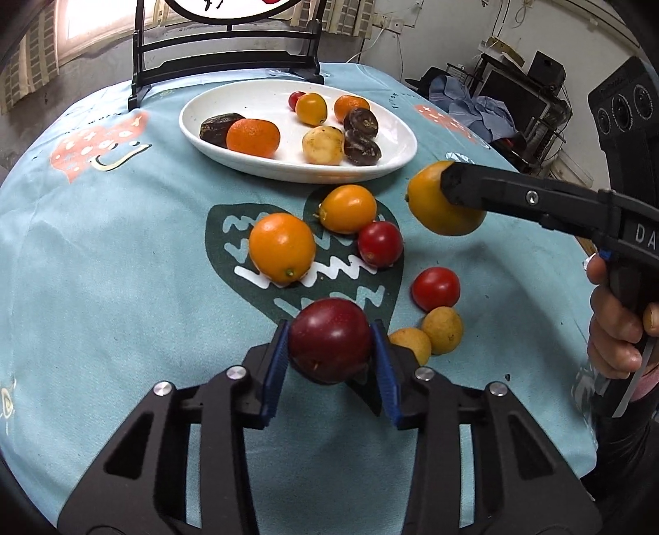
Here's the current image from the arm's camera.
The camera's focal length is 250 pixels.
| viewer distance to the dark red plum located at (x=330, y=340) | 9.9 cm |
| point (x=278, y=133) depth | 18.8 cm |
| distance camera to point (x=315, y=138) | 19.0 cm |
